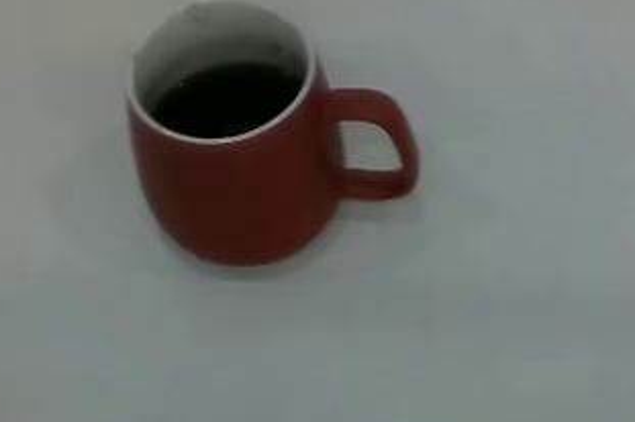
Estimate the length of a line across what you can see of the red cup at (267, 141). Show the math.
Physical span ≈ 11.4 cm
Endpoints: (195, 5), (315, 232)
Span in pixels = √((315 - 195)² + (232 - 5)²) = 257 px
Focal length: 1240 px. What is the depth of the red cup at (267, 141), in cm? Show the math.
Depth = focal length × physical span / span in pixels = 1240 × 11.4 / 257 = 55.0 cm
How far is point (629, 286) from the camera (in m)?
0.55
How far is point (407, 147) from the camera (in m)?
0.56
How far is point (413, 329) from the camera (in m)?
0.55
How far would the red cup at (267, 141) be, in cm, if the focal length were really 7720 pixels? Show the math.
Depth = focal length × physical span / span in pixels = 7720 × 11.4 / 257 = 342.4 cm
